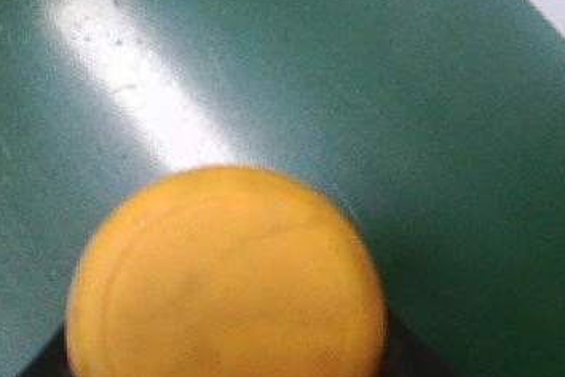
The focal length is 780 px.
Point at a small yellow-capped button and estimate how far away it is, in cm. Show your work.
Position in the image: (229, 317)
Edges: (73, 290), (376, 366)
Span in pixels = √((376 - 73)² + (366 - 290)²) = 312 px
Physical span ≈ 3.6 cm
Distance from the camera = focal length · physical span / span in pixels = 780 · 3.6 / 312 = 9.0 cm
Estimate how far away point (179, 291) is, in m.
0.087
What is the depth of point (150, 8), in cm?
17.8
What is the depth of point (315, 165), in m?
0.170
